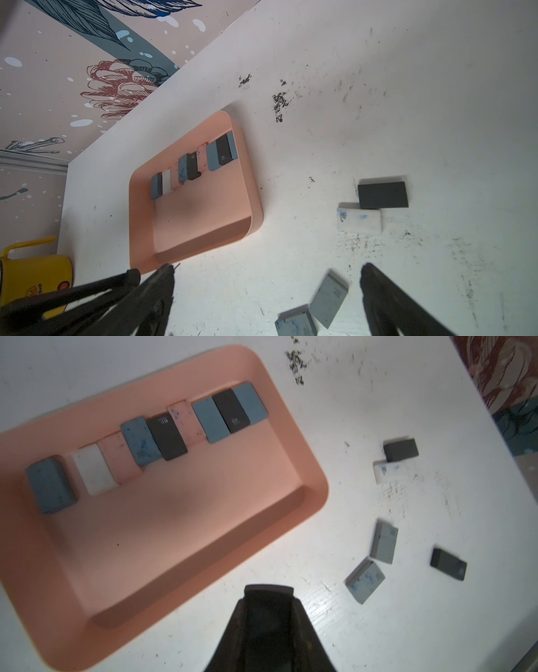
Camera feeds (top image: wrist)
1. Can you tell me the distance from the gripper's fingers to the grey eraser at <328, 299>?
Approximately 15.7 cm
